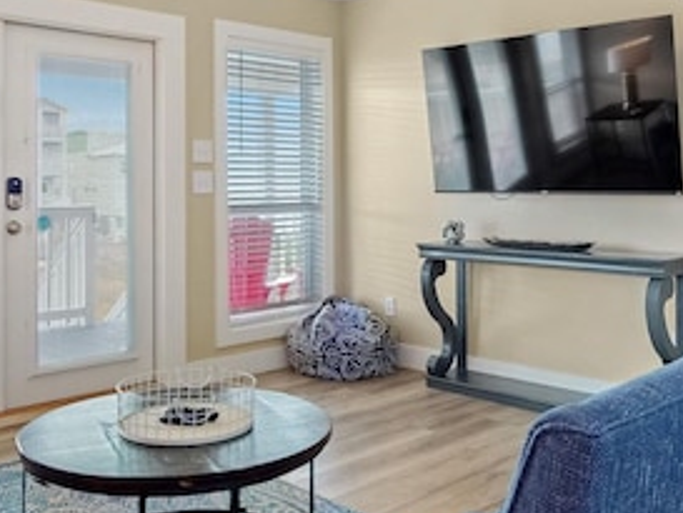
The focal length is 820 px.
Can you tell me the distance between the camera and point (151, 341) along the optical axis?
444 cm

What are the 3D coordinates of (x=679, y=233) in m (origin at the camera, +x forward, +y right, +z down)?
(4.09, 1.63, -0.12)

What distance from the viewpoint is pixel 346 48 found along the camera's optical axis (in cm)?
531

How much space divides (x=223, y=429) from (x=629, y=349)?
2726mm

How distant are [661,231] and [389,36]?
2.02 metres

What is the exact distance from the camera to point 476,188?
4536 millimetres

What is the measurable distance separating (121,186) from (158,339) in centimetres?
86

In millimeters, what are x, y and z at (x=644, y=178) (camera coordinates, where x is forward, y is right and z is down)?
(3911, 1410, -375)

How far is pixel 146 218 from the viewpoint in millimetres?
4377

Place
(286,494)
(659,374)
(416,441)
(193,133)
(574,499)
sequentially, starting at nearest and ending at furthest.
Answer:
(574,499), (659,374), (286,494), (416,441), (193,133)

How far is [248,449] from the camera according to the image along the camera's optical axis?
211 centimetres

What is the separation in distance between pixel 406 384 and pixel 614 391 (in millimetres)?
3872

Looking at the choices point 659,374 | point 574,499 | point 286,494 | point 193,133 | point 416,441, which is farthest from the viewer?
point 193,133

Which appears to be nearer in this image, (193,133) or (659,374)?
(659,374)

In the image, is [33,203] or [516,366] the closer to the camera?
[33,203]

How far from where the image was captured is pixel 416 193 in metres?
5.04

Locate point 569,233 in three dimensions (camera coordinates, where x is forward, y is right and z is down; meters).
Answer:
(4.49, 1.22, -0.13)

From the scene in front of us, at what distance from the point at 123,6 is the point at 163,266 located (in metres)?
1.41

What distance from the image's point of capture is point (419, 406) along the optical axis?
4.33m

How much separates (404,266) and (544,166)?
1261 millimetres

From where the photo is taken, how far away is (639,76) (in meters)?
3.81

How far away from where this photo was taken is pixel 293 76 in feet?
16.8

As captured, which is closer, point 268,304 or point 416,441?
point 416,441
